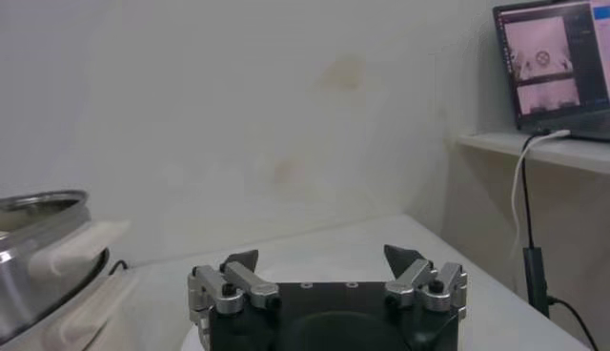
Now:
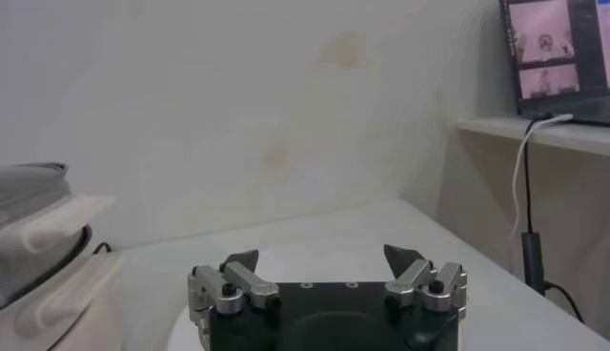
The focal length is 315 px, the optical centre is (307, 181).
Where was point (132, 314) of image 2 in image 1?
[146, 329]
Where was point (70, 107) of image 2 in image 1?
[90, 134]
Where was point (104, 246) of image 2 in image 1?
[121, 264]
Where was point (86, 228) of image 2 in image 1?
[104, 251]
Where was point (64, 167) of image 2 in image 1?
[85, 195]
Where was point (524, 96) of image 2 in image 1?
[523, 112]
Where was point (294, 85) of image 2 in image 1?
[297, 107]
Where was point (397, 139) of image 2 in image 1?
[400, 156]
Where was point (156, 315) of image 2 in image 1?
[168, 330]
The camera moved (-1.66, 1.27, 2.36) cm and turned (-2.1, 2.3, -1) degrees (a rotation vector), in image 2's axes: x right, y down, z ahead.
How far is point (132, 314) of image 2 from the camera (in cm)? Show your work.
Match in image 1: (146, 329)
Lens distortion: small
With the camera's turn undone = (146, 329) rotated by (2.1, -2.3, 1) degrees = (130, 315)
Parallax in x = 130 − 132 = -2 px, too small to triangulate
Depth by eye ≈ 42.8 cm
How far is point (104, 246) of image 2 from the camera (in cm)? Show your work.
Match in image 1: (121, 264)
Lens distortion: small
With the camera's turn undone = (121, 264) rotated by (2.1, -2.3, 1) degrees = (104, 250)
Parallax in y = 250 − 246 = 4 px, too small to triangulate
Depth by eye ≈ 60.3 cm
